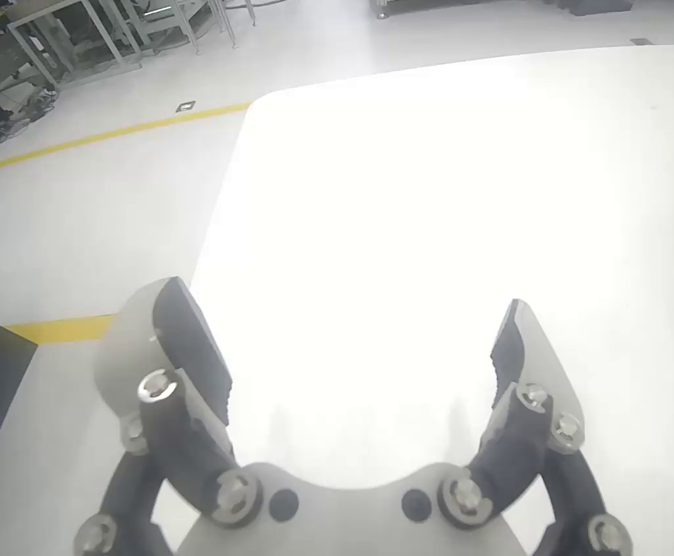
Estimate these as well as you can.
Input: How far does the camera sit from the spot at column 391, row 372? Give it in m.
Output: It's about 0.215 meters away.
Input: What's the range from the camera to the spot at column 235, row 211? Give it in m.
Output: Roughly 0.358 meters from the viewpoint.
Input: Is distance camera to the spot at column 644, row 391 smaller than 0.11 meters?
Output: No.
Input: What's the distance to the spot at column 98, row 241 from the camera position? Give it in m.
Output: Close to 1.576 meters.
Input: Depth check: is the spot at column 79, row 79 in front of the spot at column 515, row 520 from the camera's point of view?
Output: No.
